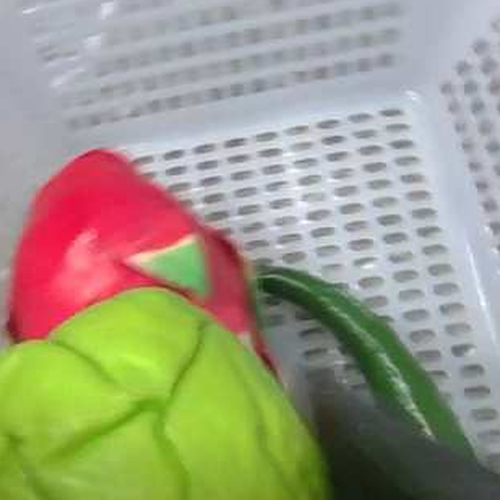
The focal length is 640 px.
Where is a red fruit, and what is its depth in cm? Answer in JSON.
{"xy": [104, 236], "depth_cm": 21.3}
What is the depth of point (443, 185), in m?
0.304
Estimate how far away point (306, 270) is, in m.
0.299
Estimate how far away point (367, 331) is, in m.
0.262
